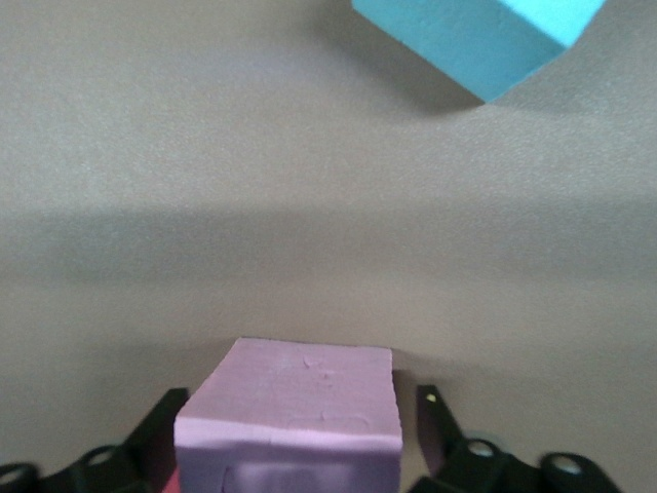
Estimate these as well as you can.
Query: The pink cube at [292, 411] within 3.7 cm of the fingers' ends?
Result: no
